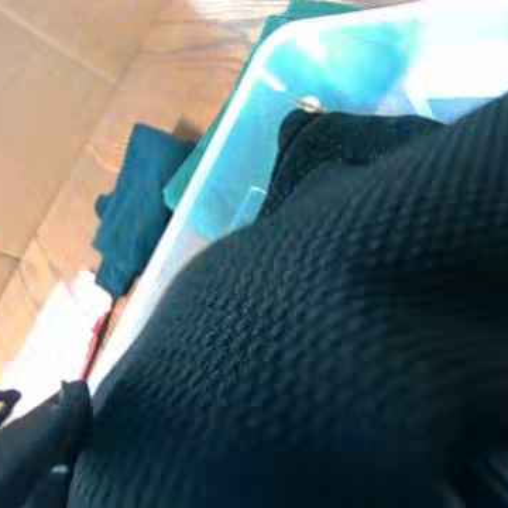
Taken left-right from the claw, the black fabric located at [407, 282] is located 1.2 inches to the right.
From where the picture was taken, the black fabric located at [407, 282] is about 3.3 inches away.
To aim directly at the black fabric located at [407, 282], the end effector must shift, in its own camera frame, up.
